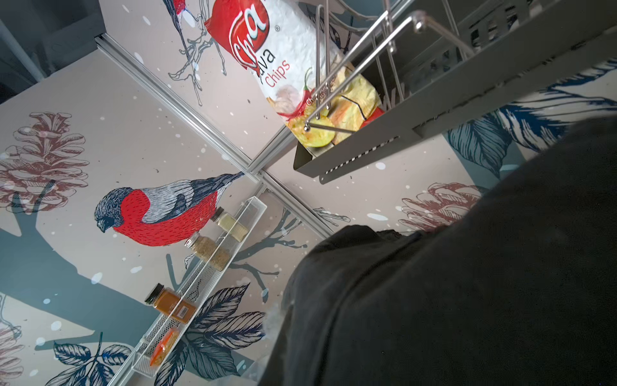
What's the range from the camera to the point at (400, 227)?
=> The camera is 25.7 inches from the point at (400, 227).
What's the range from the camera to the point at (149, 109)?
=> The camera is 25.9 inches from the point at (149, 109).
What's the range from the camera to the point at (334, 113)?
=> The camera is 11.7 inches from the point at (334, 113).
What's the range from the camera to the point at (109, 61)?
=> The camera is 24.6 inches from the point at (109, 61).
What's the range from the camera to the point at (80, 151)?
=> The camera is 22.2 inches from the point at (80, 151).
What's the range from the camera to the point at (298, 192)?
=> The camera is 31.7 inches from the point at (298, 192).
